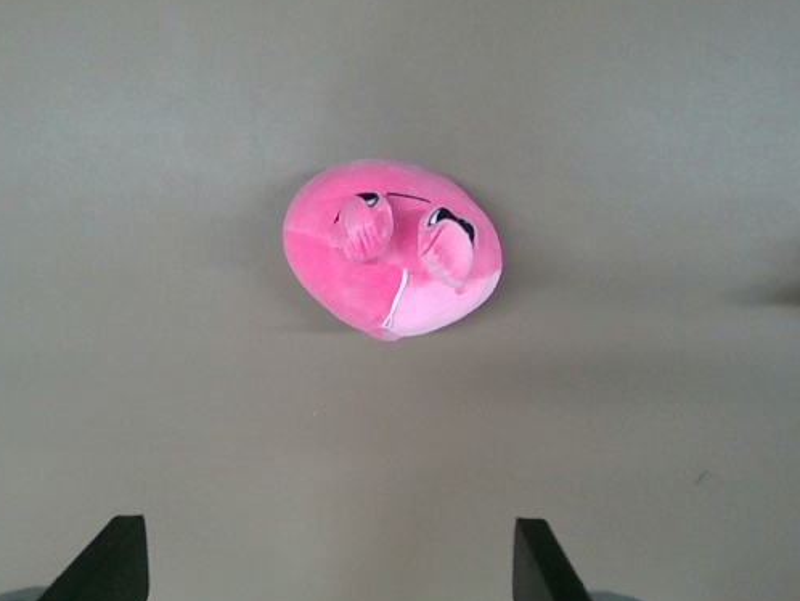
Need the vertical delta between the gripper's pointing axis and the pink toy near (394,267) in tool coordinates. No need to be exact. up 0.07 meters
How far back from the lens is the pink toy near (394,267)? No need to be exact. 0.47 meters
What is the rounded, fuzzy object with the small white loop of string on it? It is a plush toy.
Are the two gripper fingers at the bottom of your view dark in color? Yes, they're dark.
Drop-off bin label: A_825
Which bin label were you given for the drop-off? A_825
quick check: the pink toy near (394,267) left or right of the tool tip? right
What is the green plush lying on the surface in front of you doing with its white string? The plush is pink, not green.
